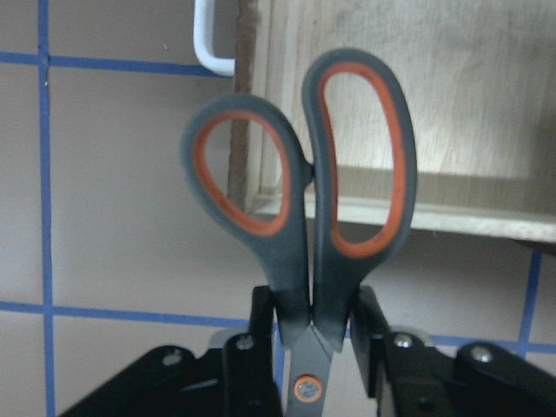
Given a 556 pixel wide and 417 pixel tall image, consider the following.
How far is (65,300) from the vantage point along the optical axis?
1.364 ft

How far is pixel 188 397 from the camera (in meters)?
0.10

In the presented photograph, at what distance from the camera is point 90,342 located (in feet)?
1.38

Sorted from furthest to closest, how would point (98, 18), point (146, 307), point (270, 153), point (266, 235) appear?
point (146, 307), point (98, 18), point (270, 153), point (266, 235)

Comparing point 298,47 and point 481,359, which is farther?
point 298,47

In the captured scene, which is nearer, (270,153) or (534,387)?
(534,387)

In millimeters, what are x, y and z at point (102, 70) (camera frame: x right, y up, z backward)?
(-169, 126, -376)

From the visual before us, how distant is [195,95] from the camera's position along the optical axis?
375mm

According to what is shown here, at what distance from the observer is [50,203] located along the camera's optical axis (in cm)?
40.1

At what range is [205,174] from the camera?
5.59 inches

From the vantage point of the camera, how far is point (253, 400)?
3.40 inches

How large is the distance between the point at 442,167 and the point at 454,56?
0.304 ft

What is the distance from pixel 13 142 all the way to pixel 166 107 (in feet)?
0.51

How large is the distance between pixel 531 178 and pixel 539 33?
120mm

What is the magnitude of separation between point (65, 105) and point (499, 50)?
0.39 m

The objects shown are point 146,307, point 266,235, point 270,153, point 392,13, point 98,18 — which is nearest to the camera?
point 266,235

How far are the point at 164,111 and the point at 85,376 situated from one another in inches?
11.45

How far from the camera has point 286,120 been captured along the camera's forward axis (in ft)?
0.44

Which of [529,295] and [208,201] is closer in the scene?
[208,201]

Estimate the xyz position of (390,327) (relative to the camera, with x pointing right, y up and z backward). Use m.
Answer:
(0.031, -0.036, -0.120)

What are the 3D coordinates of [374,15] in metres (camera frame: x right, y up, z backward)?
(0.075, 0.160, -0.339)

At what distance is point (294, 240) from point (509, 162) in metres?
0.30

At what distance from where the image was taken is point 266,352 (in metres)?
0.10
